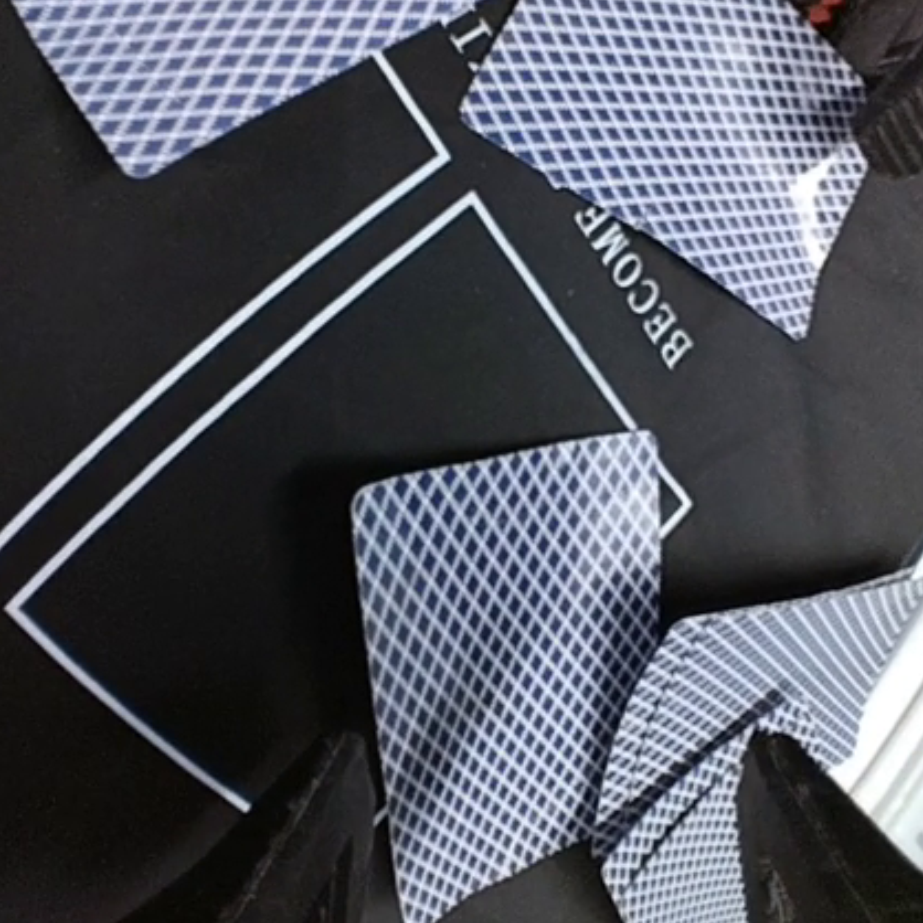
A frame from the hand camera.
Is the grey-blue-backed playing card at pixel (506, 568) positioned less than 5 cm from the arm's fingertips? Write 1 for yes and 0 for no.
1

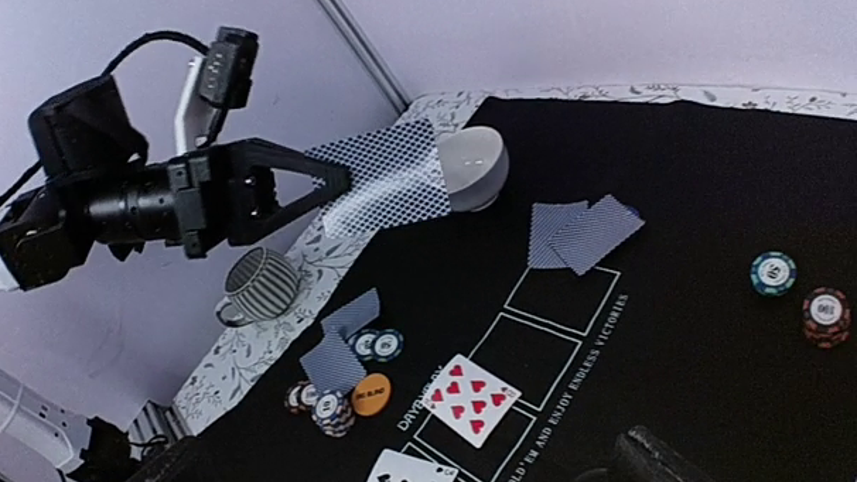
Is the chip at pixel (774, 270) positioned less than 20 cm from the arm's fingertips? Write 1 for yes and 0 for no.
0

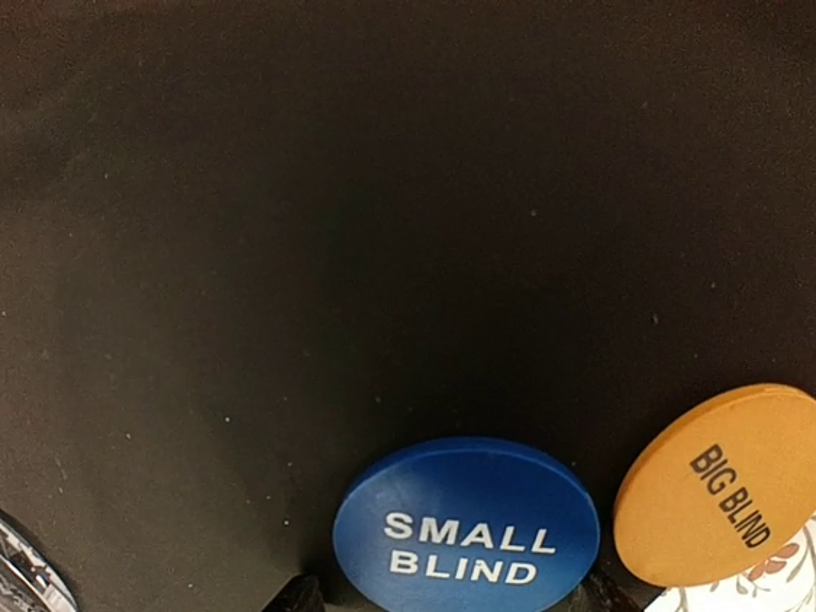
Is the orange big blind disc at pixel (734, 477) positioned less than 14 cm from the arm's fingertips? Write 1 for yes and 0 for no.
1

